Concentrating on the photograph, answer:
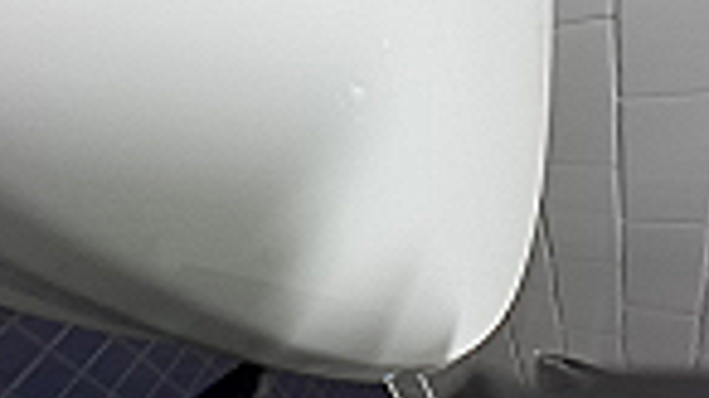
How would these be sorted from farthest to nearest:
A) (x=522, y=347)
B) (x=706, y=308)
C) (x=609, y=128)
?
(x=522, y=347)
(x=706, y=308)
(x=609, y=128)

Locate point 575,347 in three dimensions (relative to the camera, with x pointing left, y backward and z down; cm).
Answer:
(-33.9, -68.9, 22.9)

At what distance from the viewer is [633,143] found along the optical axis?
0.427 m

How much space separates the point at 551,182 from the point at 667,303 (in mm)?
220

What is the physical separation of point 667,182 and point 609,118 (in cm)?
8.9

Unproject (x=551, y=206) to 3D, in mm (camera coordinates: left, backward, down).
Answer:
(-228, -521, 9)

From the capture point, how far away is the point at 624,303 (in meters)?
0.578

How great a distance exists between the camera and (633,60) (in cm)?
38.0

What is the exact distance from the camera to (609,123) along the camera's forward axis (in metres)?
0.425

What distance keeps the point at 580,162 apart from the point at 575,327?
1.017ft

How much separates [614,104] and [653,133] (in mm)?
45

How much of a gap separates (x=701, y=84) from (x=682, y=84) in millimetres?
12

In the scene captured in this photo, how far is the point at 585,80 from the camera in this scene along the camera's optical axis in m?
0.407

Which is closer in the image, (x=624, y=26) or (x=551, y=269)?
(x=624, y=26)

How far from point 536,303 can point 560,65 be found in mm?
382

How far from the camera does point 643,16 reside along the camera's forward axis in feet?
1.166

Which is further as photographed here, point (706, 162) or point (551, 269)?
point (551, 269)

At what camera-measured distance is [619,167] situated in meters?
0.451

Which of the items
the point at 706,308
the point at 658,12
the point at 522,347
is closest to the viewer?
the point at 658,12

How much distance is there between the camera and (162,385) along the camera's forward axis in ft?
1.852

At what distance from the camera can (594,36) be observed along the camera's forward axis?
380 mm

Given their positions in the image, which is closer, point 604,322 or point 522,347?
point 604,322

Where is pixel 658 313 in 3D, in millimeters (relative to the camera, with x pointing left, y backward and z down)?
(-377, -563, 143)
